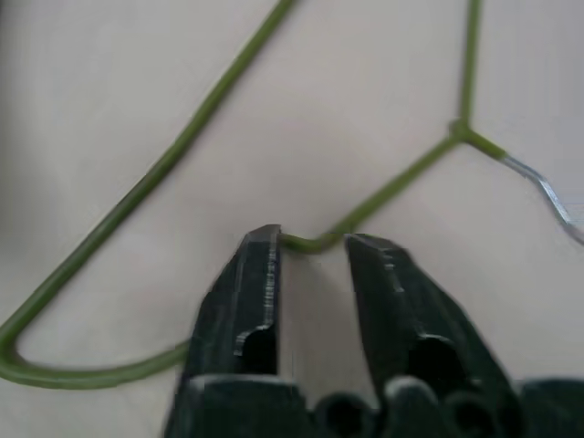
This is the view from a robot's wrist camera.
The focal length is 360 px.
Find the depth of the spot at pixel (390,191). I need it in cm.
Somewhere near 13 centimeters.
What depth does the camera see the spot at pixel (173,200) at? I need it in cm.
It's about 11 centimeters away.
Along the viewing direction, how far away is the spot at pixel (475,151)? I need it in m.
Maybe 0.14 meters.
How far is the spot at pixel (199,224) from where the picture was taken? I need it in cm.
Depth: 11 centimeters.
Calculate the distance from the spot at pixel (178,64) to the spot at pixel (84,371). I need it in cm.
About 10 centimeters, straight-line.
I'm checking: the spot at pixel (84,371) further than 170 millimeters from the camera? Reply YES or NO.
NO
